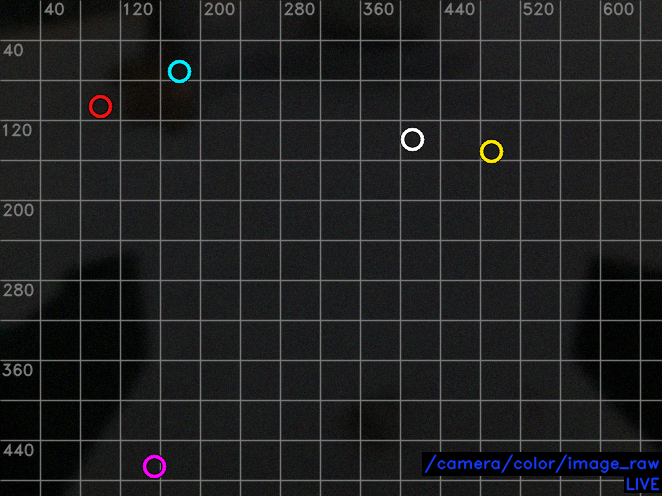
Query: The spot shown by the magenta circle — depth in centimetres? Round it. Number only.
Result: 13
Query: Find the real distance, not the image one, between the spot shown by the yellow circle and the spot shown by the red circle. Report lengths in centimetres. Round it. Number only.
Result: 23
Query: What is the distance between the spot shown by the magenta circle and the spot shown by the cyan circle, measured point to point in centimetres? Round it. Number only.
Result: 22
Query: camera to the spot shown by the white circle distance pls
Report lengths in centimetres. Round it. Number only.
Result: 26
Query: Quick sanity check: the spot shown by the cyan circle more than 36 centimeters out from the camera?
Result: No.
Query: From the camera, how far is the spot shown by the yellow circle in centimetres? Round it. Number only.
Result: 25
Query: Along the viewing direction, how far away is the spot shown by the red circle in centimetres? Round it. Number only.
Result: 26
